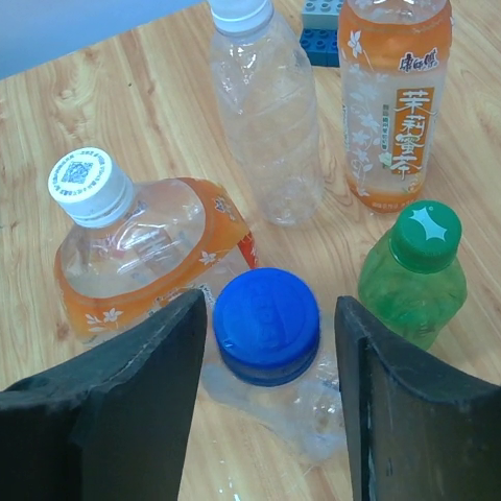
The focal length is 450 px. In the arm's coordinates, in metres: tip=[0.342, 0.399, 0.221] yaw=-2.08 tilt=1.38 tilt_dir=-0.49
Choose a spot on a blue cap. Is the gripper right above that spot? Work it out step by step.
Blue cap: at (264, 307)
Where the gripper would land: (268, 302)
Error right in the image ≈ 0.003 m
Error up in the image ≈ -0.012 m
Image right, in the arm's axes = (cos(yaw), sin(yaw)) = (cos(-2.08), sin(-2.08)) = (-0.487, -0.873)
Image up, in the arm's axes = (-sin(yaw), cos(yaw)) = (0.873, -0.487)
Move = error right × image right + error up × image up = 0.003 × (-0.487, -0.873) + (-0.012) × (0.873, -0.487) = (-0.012, 0.003) m
New position = tip + move = (0.342, 0.399) + (-0.012, 0.003) = (0.330, 0.402) m
Distance to move = √((-0.012)² + 0.003²) = 0.012 m
Lined up (within 0.02 m)? 0.012 < 0.02, so yes
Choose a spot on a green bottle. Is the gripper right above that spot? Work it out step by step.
Green bottle: at (412, 281)
Where the gripper would land: (268, 302)
Error right in the image ≈ 0.062 m
Error up in the image ≈ 0.037 m
Image right, in the arm's axes = (cos(yaw), sin(yaw)) = (cos(-2.08), sin(-2.08)) = (-0.487, -0.873)
Image up, in the arm's axes = (-sin(yaw), cos(yaw)) = (0.873, -0.487)
Move = error right × image right + error up × image up = 0.062 × (-0.487, -0.873) + 0.037 × (0.873, -0.487) = (0.002, -0.072) m
New position = tip + move = (0.342, 0.399) + (0.002, -0.072) = (0.344, 0.327) m
Distance to move = √(0.002² + (-0.072)²) = 0.072 m
Lined up (within 0.02 m)? 0.072 ≥ 0.02, so no
